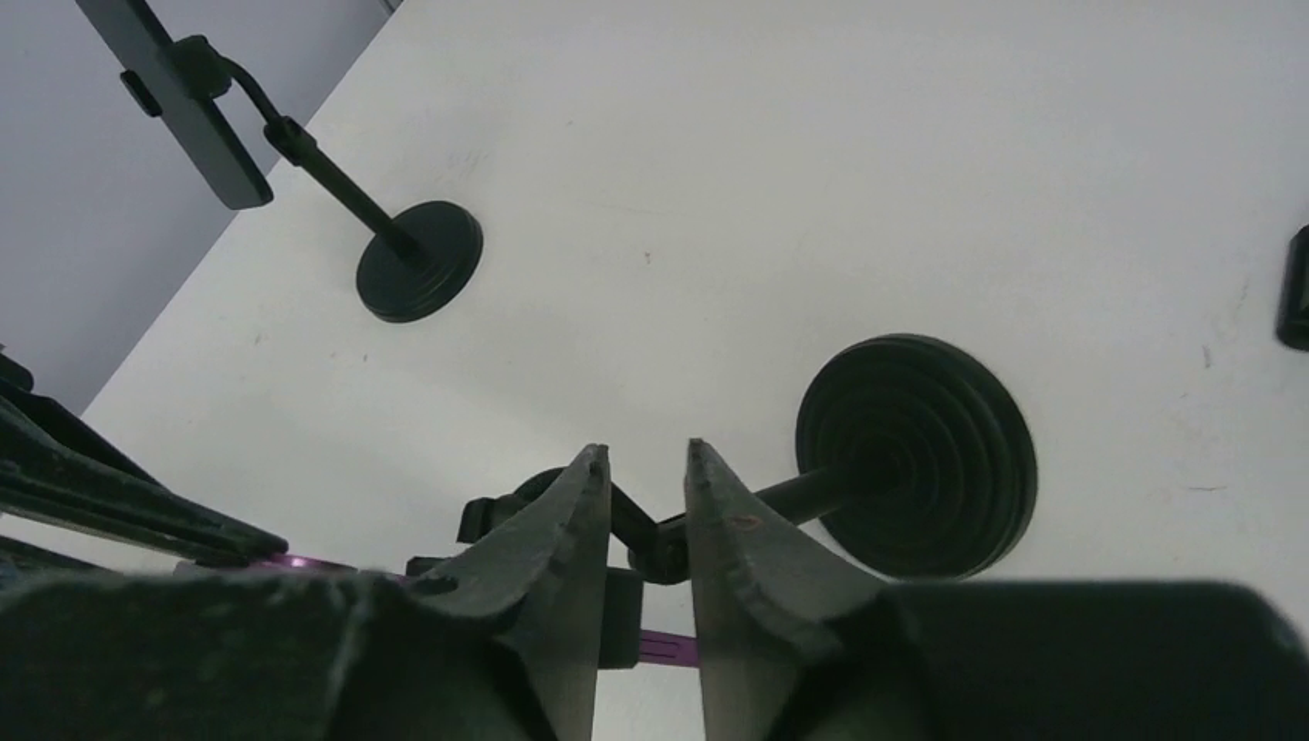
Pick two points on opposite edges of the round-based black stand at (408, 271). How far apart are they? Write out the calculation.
Physical size: about 11.1 cm
Opposite edges: (369, 309), (470, 214)
Apparent size = sqrt((470 - 369)^2 + (309 - 214)^2) = 139 px
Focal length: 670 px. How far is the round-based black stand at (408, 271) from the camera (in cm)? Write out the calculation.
Depth = focal length * physical size / apparent size = 670 * 11.1 / 139 = 53.5 cm
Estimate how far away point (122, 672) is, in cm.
3.2
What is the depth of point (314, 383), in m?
0.53
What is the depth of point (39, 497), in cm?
10.6
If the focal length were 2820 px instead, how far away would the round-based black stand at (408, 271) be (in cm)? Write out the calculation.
Depth = focal length * physical size / apparent size = 2820 * 11.1 / 139 = 225.2 cm
